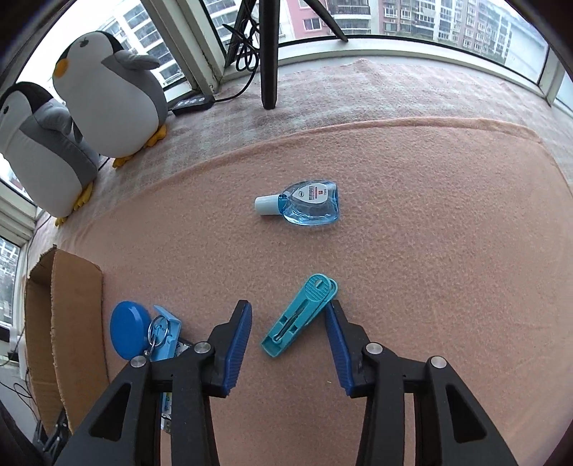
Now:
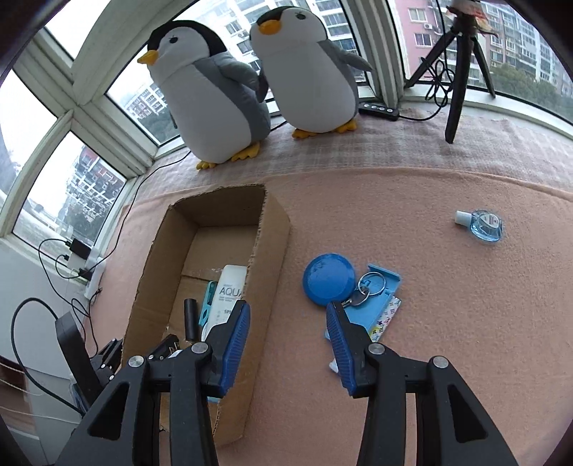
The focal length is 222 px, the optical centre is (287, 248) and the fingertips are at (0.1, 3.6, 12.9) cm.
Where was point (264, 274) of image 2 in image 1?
[79, 337]
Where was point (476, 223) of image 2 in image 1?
[291, 205]
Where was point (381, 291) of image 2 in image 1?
[164, 340]
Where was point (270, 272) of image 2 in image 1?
[88, 331]
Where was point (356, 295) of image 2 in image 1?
[149, 347]
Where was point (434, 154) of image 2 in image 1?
[244, 130]
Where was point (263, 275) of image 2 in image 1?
[78, 338]
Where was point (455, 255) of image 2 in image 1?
[263, 264]
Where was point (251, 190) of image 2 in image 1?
[54, 255]
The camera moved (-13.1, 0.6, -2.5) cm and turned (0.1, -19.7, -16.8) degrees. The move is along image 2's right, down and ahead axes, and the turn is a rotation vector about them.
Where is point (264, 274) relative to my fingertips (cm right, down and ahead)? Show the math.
Same point in image 1: (79, 337)
Lens distortion: too large to triangulate
Estimated depth ≈ 19.6 cm
Right of the camera = (x - centre x) × depth / focal length = (264 - 287) × 19.6 / 222 = -2.0 cm
Down from the camera = (y - centre y) × depth / focal length = (274 - 248) × 19.6 / 222 = 2.3 cm
From the fingertips = (right, down, depth) - fingertips = (-2.0, 2.3, 19.6) - (0.1, 3.6, 12.9) = (-2.1, -1.3, 6.7) cm
Between the fingers? no
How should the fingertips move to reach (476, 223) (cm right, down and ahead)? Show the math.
Same point in image 1: (291, 205)
Lens distortion: too large to triangulate
Estimated depth ≈ 15.8 cm
Right of the camera ≈ 18.6 cm
Down from the camera ≈ -2.5 cm
From the fingertips = (right, down, depth) - fingertips = (18.6, -2.5, 15.8) - (0.1, 3.6, 12.9) = (18.5, -6.1, 2.9) cm
Between the fingers? no
